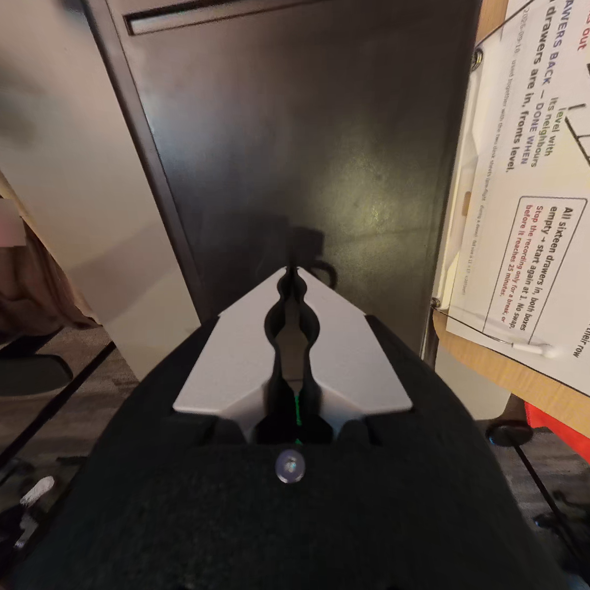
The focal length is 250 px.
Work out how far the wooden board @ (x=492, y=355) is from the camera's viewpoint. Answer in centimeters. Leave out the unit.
24.2
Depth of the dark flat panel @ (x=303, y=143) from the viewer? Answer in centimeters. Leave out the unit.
12.1
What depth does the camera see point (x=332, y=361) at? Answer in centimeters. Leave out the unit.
7.7
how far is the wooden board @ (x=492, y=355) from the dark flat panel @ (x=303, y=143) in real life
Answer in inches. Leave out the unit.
10.3
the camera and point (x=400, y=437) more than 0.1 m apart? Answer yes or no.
No
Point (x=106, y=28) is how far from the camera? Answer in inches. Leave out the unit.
4.0
